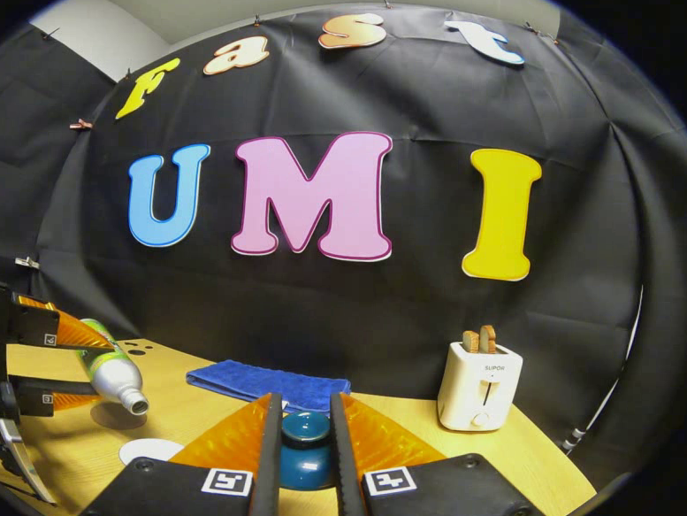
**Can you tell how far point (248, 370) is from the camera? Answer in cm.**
64.5 centimetres

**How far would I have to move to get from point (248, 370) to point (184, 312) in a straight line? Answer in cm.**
27.8 centimetres

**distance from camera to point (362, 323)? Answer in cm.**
61.4 centimetres

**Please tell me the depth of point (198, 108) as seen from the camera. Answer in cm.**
72.8 centimetres

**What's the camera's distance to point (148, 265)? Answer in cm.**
74.5 centimetres

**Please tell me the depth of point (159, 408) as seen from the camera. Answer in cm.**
38.3 centimetres

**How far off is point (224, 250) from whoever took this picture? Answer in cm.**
68.6 centimetres

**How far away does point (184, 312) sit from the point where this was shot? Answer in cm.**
72.3 centimetres

